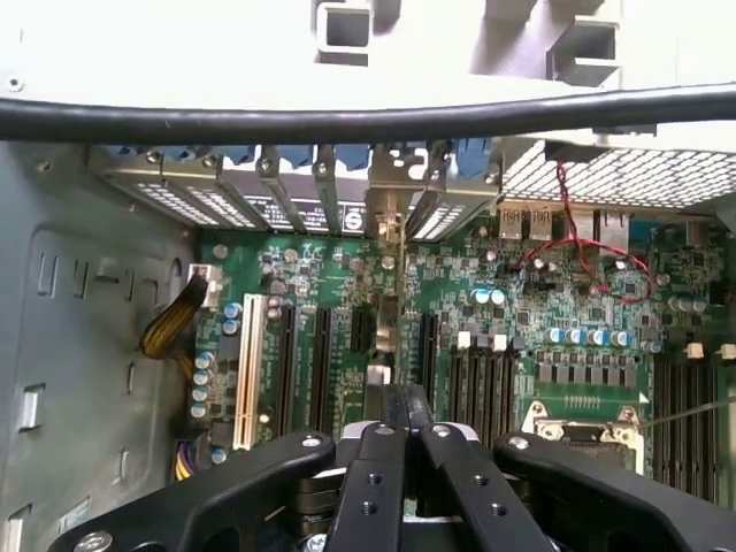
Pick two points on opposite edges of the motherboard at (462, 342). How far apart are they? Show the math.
Actual size ≈ 31.0 cm
Opposite edges: (198, 322), (723, 362)
Size in pixels = √((723 - 198)² + (362 - 322)²) = 527 px
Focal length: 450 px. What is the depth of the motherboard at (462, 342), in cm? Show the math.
Distance = focal length × actual size / size in pixels = 450 × 31.0 / 527 = 26.5 cm
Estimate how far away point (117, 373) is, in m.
0.20
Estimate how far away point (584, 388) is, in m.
0.27
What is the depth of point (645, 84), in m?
0.31
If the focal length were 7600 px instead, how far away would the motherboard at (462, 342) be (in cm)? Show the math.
Distance = focal length × actual size / size in pixels = 7600 × 31.0 / 527 = 447.1 cm
